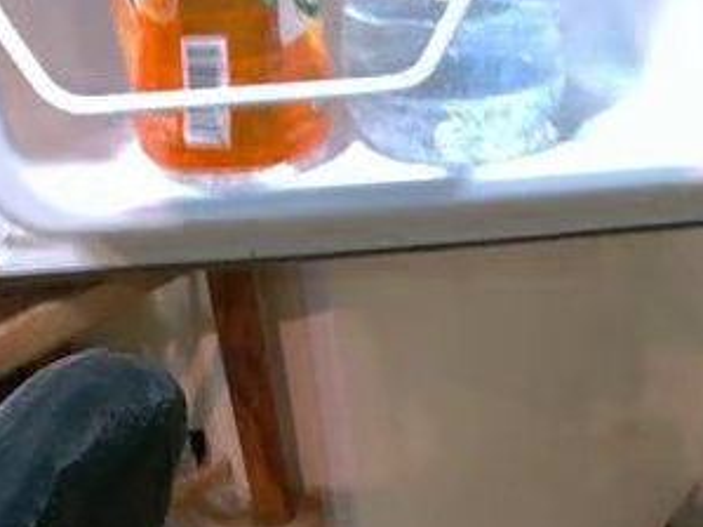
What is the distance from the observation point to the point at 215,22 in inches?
9.88

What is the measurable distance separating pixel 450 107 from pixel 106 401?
0.199 meters

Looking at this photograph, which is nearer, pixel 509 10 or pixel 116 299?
pixel 509 10

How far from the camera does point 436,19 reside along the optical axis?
266mm

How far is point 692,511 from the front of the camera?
1001mm

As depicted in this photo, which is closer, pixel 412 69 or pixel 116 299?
pixel 412 69

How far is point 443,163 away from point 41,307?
0.182 m

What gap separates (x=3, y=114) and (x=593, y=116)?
167 mm

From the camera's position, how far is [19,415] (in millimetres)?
79

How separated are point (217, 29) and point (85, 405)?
0.605ft

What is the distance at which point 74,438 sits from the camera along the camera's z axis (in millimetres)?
77

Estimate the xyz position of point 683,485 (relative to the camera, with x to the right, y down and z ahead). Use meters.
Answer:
(0.337, 0.227, 0.939)

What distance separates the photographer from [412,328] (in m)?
0.535

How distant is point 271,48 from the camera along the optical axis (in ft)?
0.853

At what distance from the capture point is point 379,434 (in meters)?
0.542

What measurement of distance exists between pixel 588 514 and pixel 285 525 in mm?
366

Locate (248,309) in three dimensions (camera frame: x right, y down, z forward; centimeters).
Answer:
(-5.2, 2.4, 48.1)

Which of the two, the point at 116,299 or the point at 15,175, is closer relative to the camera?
the point at 15,175

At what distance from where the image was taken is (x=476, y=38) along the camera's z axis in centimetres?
26.7

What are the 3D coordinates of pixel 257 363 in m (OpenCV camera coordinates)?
(-0.049, 0.053, 0.500)

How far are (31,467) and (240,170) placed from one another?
0.673 ft
